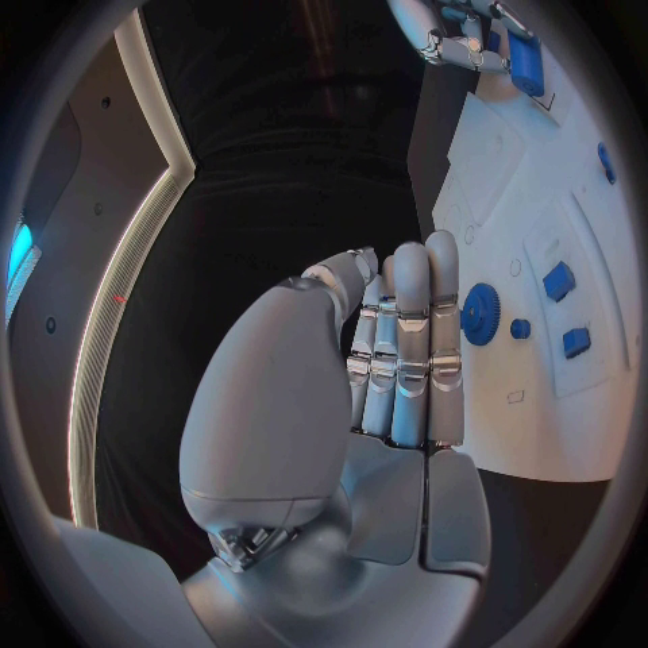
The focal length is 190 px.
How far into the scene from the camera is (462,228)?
0.714 feet

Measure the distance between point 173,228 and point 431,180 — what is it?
158.9cm

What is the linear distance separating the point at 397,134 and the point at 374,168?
220 millimetres

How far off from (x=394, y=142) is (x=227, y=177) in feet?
3.779

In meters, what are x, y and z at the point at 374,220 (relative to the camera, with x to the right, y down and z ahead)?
(0.233, -0.397, 0.813)

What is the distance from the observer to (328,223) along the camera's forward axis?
833 mm

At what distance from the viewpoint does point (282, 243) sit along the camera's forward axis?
83.4 cm

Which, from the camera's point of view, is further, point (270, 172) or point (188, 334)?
point (270, 172)

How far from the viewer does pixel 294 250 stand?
0.816m

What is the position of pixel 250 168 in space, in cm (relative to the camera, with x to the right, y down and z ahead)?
(-53.0, -87.0, 103.8)

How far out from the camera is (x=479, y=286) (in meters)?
0.168

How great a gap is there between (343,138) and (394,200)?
1.607ft

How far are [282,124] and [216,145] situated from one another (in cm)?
68.3

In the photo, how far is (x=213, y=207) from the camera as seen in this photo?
3.279 feet

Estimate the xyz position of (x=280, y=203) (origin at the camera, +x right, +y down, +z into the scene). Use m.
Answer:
(-0.254, -0.530, 0.906)

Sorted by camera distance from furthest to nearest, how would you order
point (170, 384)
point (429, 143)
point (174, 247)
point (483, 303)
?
1. point (174, 247)
2. point (170, 384)
3. point (429, 143)
4. point (483, 303)

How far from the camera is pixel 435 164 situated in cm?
30.7

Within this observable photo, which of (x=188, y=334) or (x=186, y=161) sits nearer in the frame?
(x=188, y=334)

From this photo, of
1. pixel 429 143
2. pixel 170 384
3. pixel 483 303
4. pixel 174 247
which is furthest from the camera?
pixel 174 247

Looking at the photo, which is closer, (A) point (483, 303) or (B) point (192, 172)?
(A) point (483, 303)

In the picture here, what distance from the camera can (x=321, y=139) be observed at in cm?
96.0

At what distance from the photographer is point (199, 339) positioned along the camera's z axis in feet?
2.497

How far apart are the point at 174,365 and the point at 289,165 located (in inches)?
44.95
